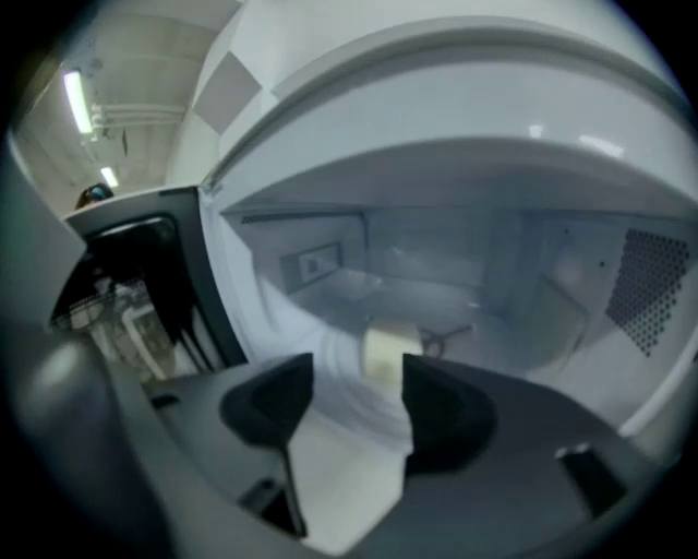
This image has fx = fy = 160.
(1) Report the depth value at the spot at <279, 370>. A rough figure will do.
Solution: 7 cm, roughly.
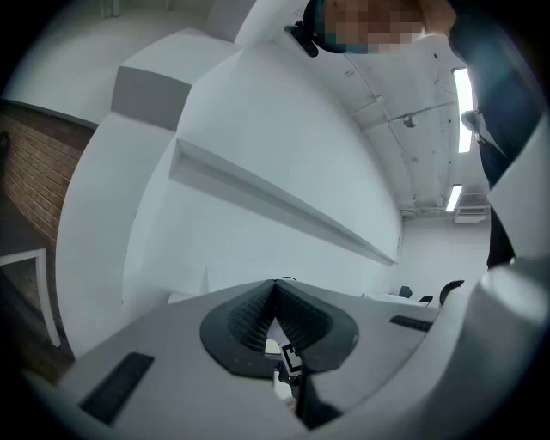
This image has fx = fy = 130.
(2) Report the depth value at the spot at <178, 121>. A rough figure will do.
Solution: 37 cm, roughly.
